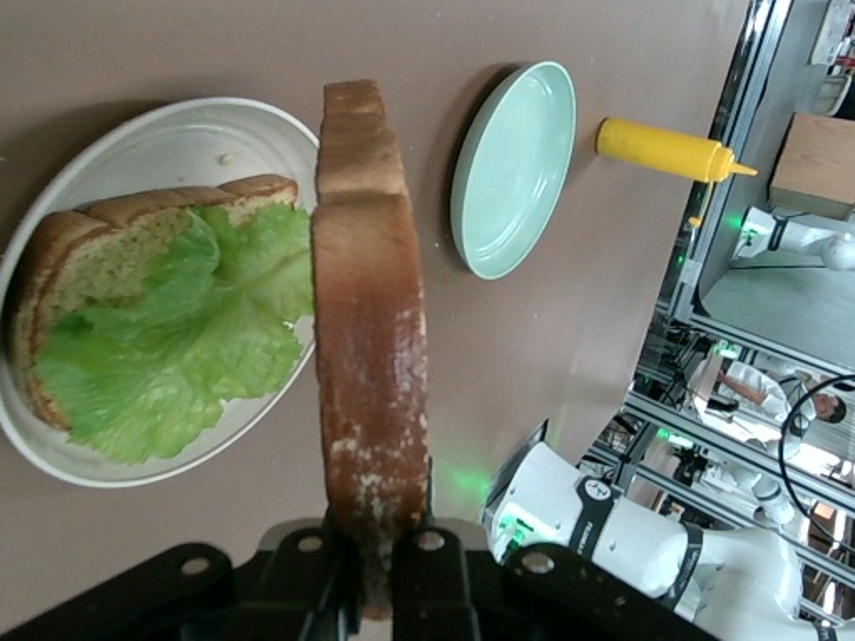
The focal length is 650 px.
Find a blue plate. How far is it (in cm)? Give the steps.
Pixel: (511, 171)
Opposite edges: (477, 273), (547, 62)
Span in the image = sqrt((547 - 477)^2 + (273 - 62)^2) = 222 px
True span ≈ 19.8 cm
Distance from the camera = focal length * true span / span in the image = 650 * 19.8 / 222 = 58.0 cm
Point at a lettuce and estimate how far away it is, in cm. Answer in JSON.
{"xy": [143, 372], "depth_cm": 29.3}
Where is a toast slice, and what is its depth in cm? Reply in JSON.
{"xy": [87, 256], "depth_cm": 26.2}
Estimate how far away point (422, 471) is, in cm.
11.9
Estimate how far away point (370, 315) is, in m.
0.112
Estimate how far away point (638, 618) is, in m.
0.095
